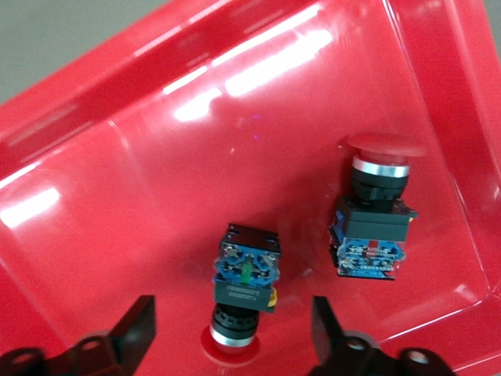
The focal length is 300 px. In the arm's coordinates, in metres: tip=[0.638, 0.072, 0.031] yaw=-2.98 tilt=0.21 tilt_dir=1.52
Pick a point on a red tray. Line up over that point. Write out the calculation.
Red tray: pixel (211, 117)
Spot straight below the gripper: (235, 298)
Error right in the picture ≈ -0.013 m
Error up in the picture ≈ 0.097 m
Picture right, in the arm's axes = (cos(yaw), sin(yaw)) = (cos(-2.98), sin(-2.98)) = (-0.987, -0.161)
Picture up, in the arm's axes = (-sin(yaw), cos(yaw)) = (0.161, -0.987)
Move = error right × picture right + error up × picture up = -0.013 × (-0.987, -0.161) + 0.097 × (0.161, -0.987) = (0.028, -0.094) m
Target = tip + move = (0.638, 0.072) + (0.028, -0.094) = (0.666, -0.022) m
Length of the move = √(0.028² + (-0.094)²) = 0.098 m
Lined up before the move (within 0.02 m)? 0.098 ≥ 0.02, so no
